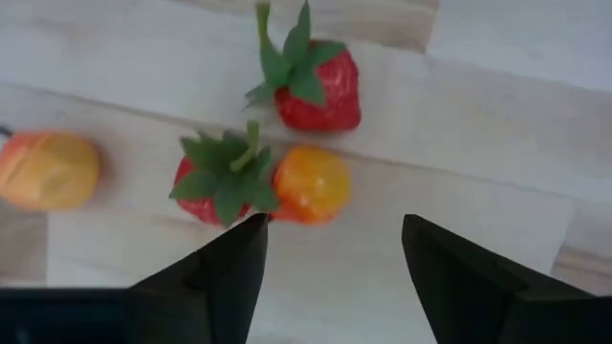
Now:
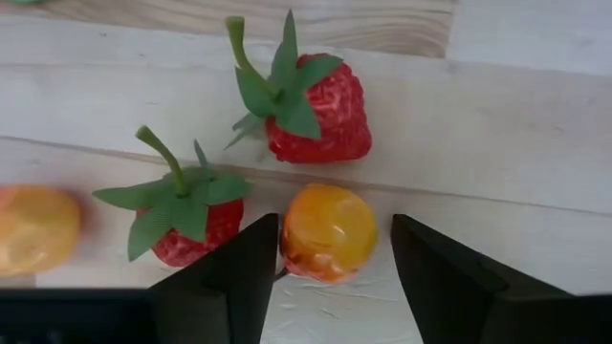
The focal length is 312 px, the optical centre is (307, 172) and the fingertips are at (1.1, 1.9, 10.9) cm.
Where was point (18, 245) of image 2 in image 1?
[49, 180]
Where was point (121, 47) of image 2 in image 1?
[151, 17]
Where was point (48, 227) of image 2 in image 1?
[77, 169]
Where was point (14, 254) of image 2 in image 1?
[45, 189]
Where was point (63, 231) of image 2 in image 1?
[88, 175]
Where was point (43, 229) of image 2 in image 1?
[72, 170]
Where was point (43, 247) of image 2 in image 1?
[70, 186]
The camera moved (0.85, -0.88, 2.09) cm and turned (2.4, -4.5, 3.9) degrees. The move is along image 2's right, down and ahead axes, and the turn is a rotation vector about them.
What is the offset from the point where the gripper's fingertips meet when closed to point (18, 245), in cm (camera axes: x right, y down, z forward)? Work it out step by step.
In image 1: (49, 180)
Lens distortion: small
With the camera's turn undone = (49, 180) rotated by (-2.4, 4.5, -3.9) degrees = (89, 208)
Parallax in x = 89 - 18 = 71 px
Pixels from centre = 89 - 307 = -218 px
Depth = (focal length × move right - pixels from centre × move ahead) / parallax = (312 × 0.85 - (-218) × 2.09) / 71 = (265.2 - (-455.62)) / 71 = 720.82 / 71 = 10.2 cm
Right of the camera = (x - centre x) × depth / focal length = (18 - 307) × 10.2 / 312 = -9.4 cm
Down from the camera = (y - centre y) × depth / focal length = (245 - 172) × 10.2 / 312 = 2.4 cm
Offset = (right, down, depth) - fingertips = (-9.4, 2.4, 10.2) - (1.1, 1.9, 10.9) = (-10.5, 0.5, -0.7) cm
If I closed now, would that point be between the fingertips? no
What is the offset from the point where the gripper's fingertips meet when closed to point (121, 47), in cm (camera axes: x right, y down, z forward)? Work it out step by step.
In image 1: (151, 17)
Lens distortion: small
With the camera's turn undone = (151, 17) rotated by (-2.4, 4.5, -3.9) degrees = (174, 48)
Parallax in x = 174 - 121 = 53 px
Pixels from centre = 174 - 307 = -133 px
Depth = (focal length × move right - pixels from centre × move ahead) / parallax = (312 × 0.85 - (-133) × 2.09) / 53 = (265.2 - (-277.97)) / 53 = 543.17 / 53 = 10.2 cm
Right of the camera = (x - centre x) × depth / focal length = (121 - 307) × 10.2 / 312 = -6.1 cm
Down from the camera = (y - centre y) × depth / focal length = (47 - 172) × 10.2 / 312 = -4.1 cm
Offset = (right, down, depth) - fingertips = (-6.1, -4.1, 10.2) - (1.1, 1.9, 10.9) = (-7.2, -6.0, -0.7) cm
If I closed now, would that point be between the fingertips? no
